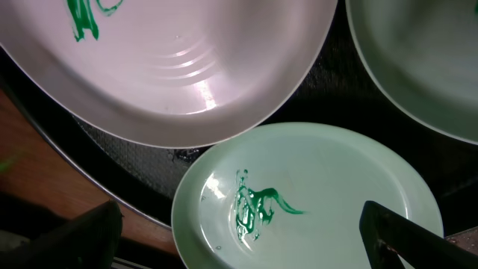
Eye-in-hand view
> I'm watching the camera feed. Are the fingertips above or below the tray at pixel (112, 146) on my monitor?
Below.
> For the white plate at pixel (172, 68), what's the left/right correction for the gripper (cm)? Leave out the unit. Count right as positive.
-4.1
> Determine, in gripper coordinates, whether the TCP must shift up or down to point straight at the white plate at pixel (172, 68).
up
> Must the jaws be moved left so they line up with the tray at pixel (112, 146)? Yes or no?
Yes.
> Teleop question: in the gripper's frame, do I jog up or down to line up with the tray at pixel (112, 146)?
down
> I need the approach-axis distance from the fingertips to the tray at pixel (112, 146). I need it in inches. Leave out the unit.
4.2
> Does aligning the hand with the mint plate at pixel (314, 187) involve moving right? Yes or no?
Yes.
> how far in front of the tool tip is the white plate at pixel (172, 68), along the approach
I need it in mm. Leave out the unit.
85
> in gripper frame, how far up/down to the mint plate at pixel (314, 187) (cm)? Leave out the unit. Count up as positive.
-3.7
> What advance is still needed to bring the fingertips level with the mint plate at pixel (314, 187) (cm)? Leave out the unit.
7.3
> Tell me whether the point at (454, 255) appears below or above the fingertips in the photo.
Below.
